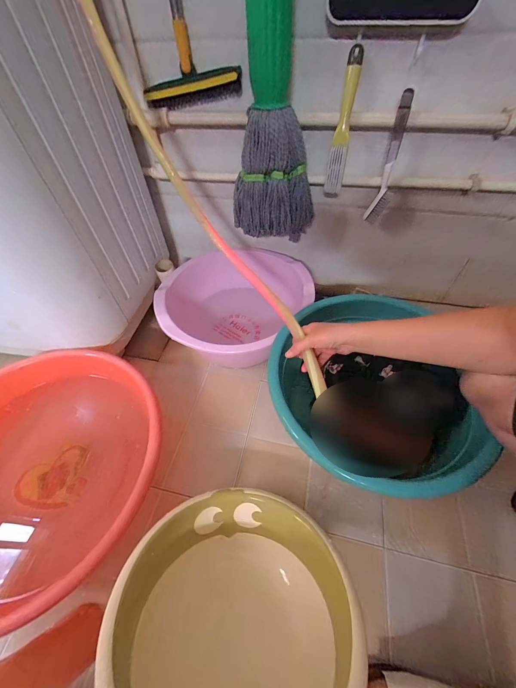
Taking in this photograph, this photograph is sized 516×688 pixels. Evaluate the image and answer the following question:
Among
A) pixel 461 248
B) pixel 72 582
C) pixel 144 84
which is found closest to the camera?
pixel 72 582

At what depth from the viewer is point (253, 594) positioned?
0.476 meters

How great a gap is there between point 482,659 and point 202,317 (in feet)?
2.760

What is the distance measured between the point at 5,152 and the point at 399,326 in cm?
63.1

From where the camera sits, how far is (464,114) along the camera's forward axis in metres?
0.528

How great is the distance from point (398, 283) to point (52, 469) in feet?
3.408

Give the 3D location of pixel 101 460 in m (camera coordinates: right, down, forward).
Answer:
(-0.342, 0.255, 0.603)

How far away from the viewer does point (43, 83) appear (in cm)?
42.2

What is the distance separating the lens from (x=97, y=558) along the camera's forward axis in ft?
1.346

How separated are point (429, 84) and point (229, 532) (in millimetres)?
921

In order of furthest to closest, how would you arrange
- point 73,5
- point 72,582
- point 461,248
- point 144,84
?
point 461,248 → point 144,84 → point 73,5 → point 72,582

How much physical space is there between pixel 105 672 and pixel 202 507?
0.213 meters

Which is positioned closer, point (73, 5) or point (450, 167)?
point (73, 5)

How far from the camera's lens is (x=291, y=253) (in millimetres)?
876

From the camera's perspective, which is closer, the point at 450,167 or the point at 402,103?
the point at 402,103

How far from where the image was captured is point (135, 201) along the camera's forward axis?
674 millimetres

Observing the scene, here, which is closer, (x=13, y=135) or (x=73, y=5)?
(x=13, y=135)

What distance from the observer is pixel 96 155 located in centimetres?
54.4

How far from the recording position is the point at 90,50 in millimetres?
481

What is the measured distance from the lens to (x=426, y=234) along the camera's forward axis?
749 mm

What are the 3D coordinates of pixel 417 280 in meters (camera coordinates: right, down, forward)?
(0.503, -0.201, 0.867)

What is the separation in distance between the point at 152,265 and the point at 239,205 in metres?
0.293

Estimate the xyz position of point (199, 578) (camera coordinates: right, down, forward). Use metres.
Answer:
(-0.105, 0.422, 0.495)
